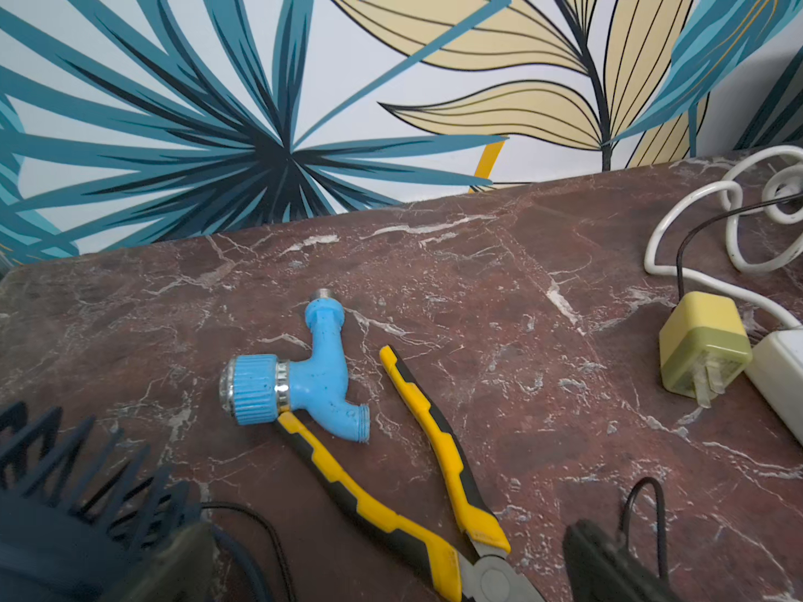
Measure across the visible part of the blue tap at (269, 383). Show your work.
Actual size ≈ 7.2 cm
Edges: (220, 396), (346, 364)
Apparent size = √((346 - 220)² + (396 - 364)²) = 130 px
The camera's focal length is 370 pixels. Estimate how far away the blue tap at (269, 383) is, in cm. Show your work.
Depth = focal length · actual size / apparent size = 370 · 7.2 / 130 = 20.5 cm
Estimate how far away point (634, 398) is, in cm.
22.2
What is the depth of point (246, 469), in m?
0.208
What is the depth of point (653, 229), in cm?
32.6
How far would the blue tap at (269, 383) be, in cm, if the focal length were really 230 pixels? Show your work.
Depth = focal length · actual size / apparent size = 230 · 7.2 / 130 = 12.7 cm
